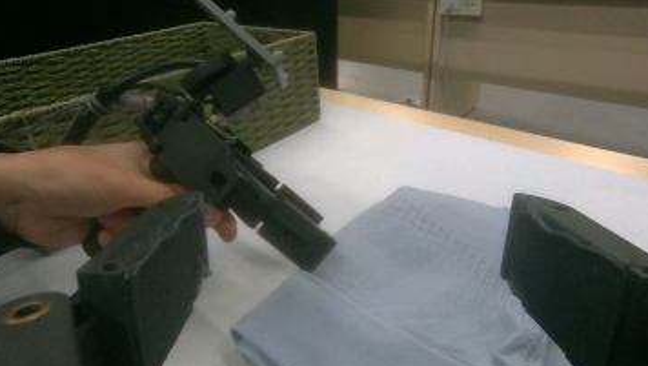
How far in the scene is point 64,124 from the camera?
0.33 meters

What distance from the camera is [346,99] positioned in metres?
0.67

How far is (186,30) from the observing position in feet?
2.02

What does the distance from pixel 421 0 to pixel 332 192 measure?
1499 mm

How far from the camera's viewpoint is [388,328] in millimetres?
217

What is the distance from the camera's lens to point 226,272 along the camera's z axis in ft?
1.01

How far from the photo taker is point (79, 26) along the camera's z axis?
2.035 ft

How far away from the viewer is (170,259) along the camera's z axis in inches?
3.02

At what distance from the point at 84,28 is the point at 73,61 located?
0.493ft

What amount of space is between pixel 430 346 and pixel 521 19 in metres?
1.61

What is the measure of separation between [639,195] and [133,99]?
44.1cm

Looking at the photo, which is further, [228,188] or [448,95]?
[448,95]

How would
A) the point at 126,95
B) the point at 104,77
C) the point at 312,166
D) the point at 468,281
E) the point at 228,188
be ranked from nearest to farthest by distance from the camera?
the point at 228,188 → the point at 468,281 → the point at 126,95 → the point at 312,166 → the point at 104,77

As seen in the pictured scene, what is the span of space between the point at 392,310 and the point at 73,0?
674mm

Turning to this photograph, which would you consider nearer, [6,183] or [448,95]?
[6,183]

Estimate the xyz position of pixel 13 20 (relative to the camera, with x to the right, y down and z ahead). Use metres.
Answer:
(-0.446, -0.233, 0.558)

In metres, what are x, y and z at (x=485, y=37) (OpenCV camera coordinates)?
(0.640, -0.579, 1.581)

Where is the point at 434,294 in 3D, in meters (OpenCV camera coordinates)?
(0.063, 0.064, 0.227)

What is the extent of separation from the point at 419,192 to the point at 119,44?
0.49 meters

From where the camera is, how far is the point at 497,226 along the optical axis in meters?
0.24

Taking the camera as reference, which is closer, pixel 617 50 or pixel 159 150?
pixel 159 150

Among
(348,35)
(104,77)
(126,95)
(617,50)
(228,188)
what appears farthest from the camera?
(348,35)

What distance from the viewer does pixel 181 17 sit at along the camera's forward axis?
29.54 inches
